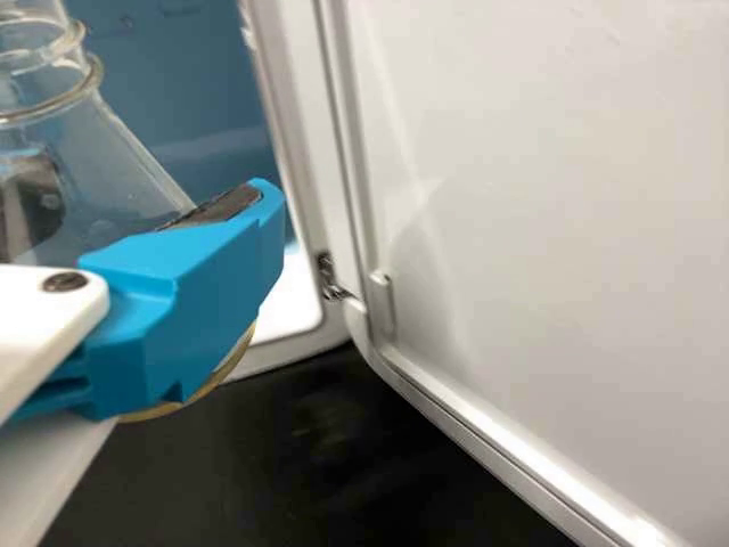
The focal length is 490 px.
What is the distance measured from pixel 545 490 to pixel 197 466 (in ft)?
0.627

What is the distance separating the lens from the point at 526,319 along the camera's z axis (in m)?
0.174

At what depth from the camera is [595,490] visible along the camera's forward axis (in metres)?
0.187

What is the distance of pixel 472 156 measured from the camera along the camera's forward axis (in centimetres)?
16.1

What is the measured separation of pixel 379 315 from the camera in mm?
248

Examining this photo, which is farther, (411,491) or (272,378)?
(272,378)

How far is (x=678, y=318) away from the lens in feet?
0.428

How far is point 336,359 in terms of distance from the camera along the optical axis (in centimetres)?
33.5

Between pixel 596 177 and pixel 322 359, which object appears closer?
pixel 596 177

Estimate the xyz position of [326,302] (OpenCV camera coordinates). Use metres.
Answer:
(-0.023, 0.018, 0.289)

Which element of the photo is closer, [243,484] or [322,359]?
[243,484]

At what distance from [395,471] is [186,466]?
4.81 inches

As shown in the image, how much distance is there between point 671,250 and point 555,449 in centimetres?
10.2

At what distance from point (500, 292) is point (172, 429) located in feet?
0.769

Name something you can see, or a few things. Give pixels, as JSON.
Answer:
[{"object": "flask", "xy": [68, 149]}]

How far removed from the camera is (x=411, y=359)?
0.831 ft

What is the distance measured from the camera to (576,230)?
143 mm

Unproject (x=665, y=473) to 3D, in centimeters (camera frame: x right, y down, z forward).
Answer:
(9.4, 6.3, 15.7)
